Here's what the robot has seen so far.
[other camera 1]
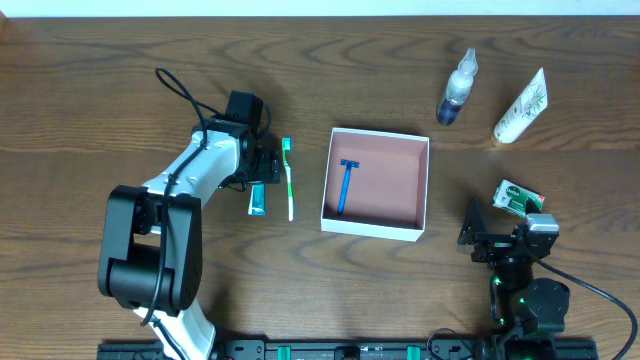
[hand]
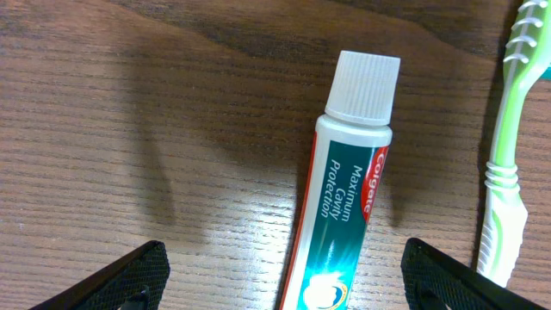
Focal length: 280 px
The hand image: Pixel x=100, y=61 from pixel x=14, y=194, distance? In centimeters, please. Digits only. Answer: 6.3
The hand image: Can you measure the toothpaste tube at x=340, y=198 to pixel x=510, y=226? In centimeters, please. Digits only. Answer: 6.2
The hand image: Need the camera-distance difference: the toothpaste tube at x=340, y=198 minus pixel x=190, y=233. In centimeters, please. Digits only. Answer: -3.0
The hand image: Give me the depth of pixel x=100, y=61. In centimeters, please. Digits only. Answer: 8.9
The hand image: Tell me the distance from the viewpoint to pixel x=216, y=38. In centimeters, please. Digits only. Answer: 8.6
